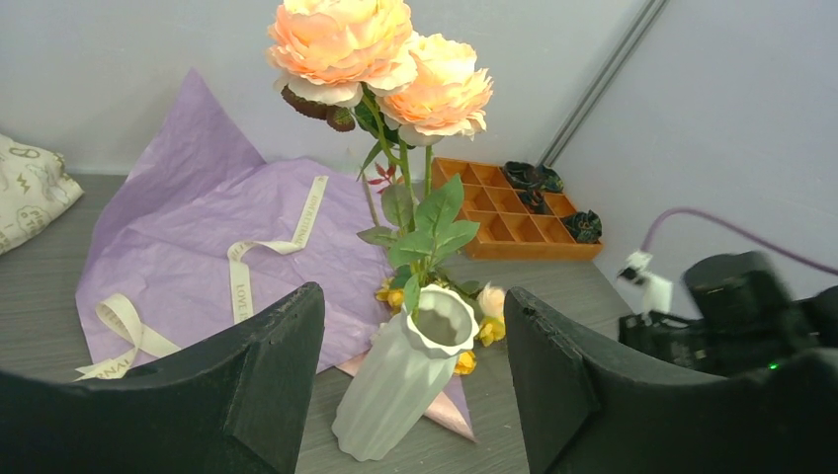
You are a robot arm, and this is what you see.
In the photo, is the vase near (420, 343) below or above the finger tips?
In the photo, the vase near (420, 343) is below the finger tips.

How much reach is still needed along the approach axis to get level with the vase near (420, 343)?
Around 3.0 inches to go.

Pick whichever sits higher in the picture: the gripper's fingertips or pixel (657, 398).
In the picture, the gripper's fingertips appear higher than pixel (657, 398).

